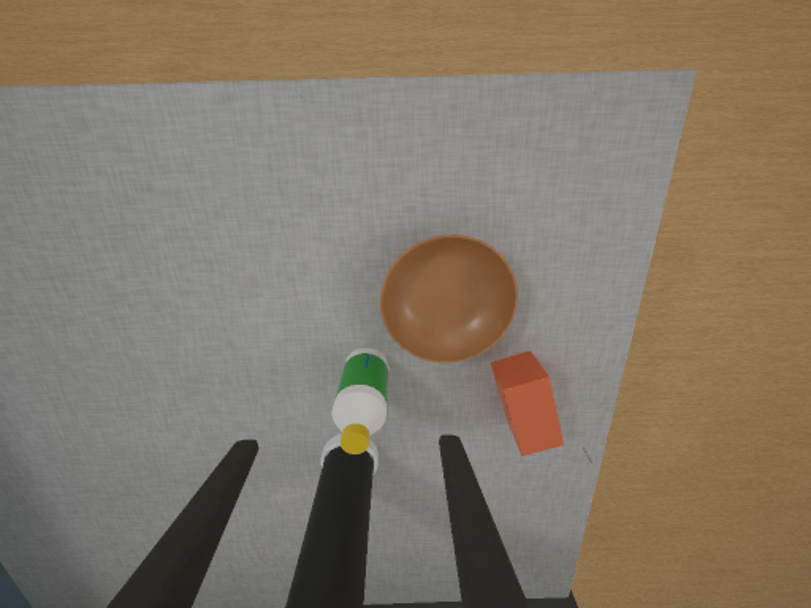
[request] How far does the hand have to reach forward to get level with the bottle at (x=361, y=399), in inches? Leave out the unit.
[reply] 9.1
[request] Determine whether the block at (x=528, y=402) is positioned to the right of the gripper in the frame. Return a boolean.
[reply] True
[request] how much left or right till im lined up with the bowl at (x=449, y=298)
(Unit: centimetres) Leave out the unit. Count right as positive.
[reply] 8.6
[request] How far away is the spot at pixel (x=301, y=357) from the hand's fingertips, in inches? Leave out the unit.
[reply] 15.8
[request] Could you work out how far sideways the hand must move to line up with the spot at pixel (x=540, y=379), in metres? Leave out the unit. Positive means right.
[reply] 0.197
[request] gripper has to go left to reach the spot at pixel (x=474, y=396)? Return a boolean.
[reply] False
